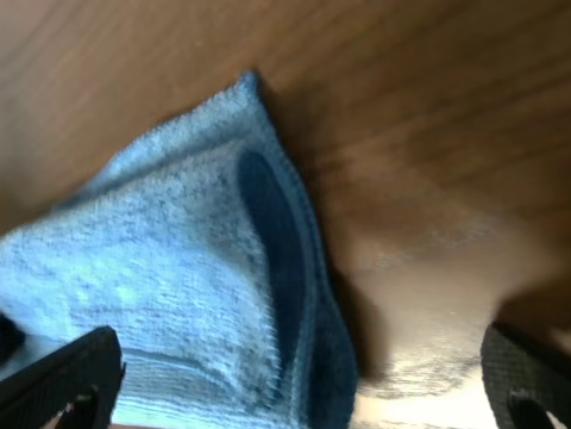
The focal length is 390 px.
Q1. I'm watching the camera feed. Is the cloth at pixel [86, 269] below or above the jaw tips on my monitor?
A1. Above.

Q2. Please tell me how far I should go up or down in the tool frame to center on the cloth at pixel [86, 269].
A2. Down 2.4 centimeters.

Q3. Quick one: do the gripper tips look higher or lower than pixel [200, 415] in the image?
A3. Higher.

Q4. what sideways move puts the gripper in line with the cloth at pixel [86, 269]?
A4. Left 9.4 centimeters.

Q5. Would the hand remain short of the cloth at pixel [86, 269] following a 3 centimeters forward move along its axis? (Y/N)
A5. Y.

